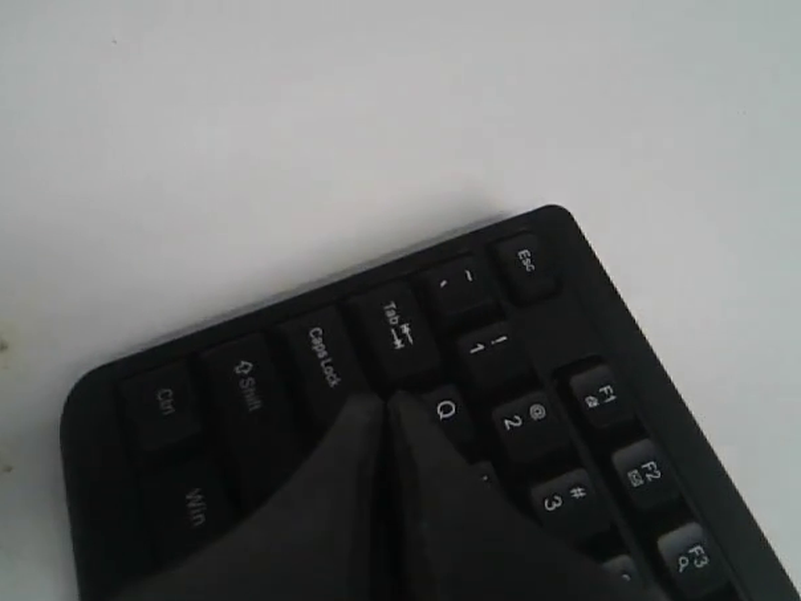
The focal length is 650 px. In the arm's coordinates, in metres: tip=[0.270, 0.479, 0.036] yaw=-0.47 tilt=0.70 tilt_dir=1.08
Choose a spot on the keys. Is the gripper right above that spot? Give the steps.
Keys: pixel (521, 426)
Spot straight below the gripper: (373, 490)
Gap right in the image ≈ 0.033 m
Gap up in the image ≈ 0.013 m
Image right, in the arm's axes = (cos(yaw), sin(yaw)) = (cos(-0.47), sin(-0.47)) = (0.892, -0.453)
Image up, in the arm's axes = (-sin(yaw), cos(yaw)) = (0.453, 0.892)
Move = gap right * image right + gap up * image up = 0.033 * (0.892, -0.453) + 0.013 * (0.453, 0.892) = (0.035, -0.003) m
New position = tip + move = (0.270, 0.479) + (0.035, -0.003) = (0.305, 0.476) m
Distance to move = sqrt(0.035^2 + (-0.003)^2) = 0.035 m
Lined up (within 0.02 m)? 0.035 >= 0.02, so no
